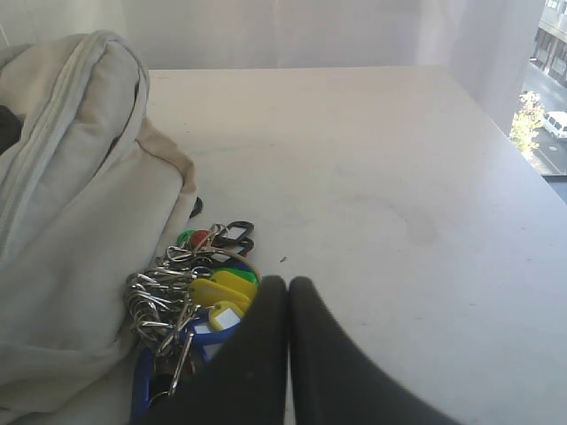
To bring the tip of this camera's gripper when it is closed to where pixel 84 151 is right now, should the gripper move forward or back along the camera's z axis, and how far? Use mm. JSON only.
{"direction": "forward", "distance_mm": 101}

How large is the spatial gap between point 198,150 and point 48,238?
0.239 metres

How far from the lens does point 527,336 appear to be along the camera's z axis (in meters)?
0.289

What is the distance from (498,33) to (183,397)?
796 millimetres

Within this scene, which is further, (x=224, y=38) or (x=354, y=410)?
(x=224, y=38)

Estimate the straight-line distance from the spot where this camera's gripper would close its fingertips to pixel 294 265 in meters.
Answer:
0.222

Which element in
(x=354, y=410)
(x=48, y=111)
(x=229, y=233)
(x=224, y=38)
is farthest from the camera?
(x=224, y=38)

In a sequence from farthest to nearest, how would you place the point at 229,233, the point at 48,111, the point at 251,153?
1. the point at 251,153
2. the point at 229,233
3. the point at 48,111

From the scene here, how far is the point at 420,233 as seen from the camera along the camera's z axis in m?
0.371

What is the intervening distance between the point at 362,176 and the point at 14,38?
0.623 meters

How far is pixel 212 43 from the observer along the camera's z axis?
71.3 centimetres

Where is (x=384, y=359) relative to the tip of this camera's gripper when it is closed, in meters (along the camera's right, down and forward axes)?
(0.062, 0.070, 0.156)

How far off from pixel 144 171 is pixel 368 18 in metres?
0.479

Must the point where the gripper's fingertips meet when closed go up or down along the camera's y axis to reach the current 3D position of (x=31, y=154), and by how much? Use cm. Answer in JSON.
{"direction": "up", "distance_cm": 5.1}

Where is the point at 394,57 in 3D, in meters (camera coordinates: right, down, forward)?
(0.187, -0.227, 0.729)

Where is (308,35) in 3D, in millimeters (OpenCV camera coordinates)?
(43, -255, 708)

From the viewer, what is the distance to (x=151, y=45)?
28.11 inches

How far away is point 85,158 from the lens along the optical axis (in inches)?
8.74

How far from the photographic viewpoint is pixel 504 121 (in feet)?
2.630

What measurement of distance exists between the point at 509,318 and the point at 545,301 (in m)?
0.034

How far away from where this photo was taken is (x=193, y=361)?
260mm

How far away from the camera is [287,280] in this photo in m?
0.328

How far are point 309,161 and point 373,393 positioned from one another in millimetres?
404

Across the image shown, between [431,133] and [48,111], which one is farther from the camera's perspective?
[431,133]

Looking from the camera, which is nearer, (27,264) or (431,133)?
(27,264)

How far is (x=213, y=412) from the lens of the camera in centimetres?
6.1

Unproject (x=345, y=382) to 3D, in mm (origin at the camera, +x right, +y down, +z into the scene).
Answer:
(10, 30, 70)
